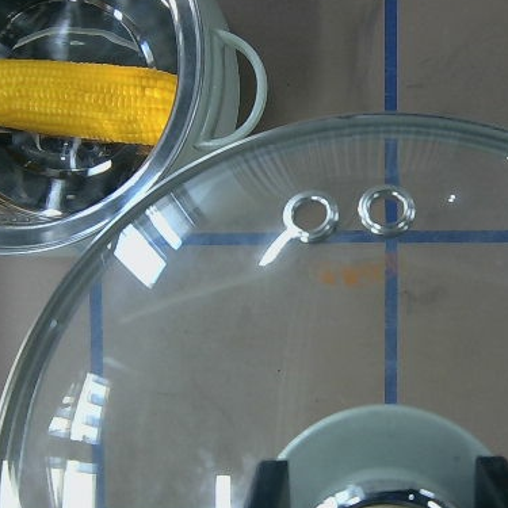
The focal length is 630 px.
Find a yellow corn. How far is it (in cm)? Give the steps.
Pixel: (49, 98)
Opposite edges: (35, 132), (42, 59)
Size in the image = √((42 - 35)² + (132 - 59)²) = 73 px
Physical size ≈ 4.8 cm
Depth = focal length × physical size / size in the image = 630 × 4.8 / 73 = 41.4 cm
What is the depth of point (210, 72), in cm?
37.9
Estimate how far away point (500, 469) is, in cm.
14.7
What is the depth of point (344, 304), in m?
0.478
